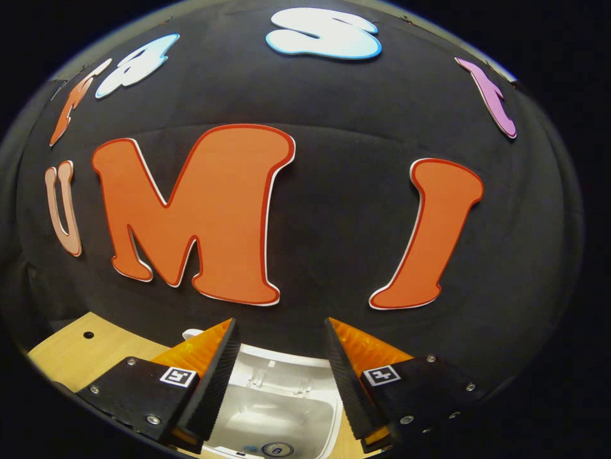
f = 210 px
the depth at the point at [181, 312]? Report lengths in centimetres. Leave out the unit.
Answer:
31.8
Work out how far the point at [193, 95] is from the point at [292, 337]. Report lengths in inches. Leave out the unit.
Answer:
19.1
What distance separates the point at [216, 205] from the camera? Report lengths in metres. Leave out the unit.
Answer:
0.235
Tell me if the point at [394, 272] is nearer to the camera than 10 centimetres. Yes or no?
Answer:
no
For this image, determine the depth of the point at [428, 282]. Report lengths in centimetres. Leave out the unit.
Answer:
29.6
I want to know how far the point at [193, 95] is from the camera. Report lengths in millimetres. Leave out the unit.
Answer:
186
